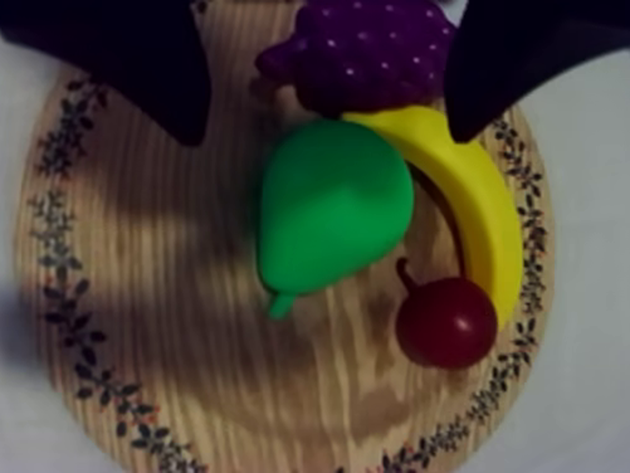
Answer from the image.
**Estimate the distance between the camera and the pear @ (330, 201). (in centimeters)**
19.0

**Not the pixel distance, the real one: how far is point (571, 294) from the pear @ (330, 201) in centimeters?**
21.4

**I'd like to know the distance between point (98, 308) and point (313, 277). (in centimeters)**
9.6

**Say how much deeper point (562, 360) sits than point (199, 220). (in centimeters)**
7.8

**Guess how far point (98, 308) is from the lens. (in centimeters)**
19.9

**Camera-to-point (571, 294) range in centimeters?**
30.5

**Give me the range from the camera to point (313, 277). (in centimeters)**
20.8

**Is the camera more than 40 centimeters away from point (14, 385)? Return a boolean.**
False

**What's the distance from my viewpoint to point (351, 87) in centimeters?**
21.4

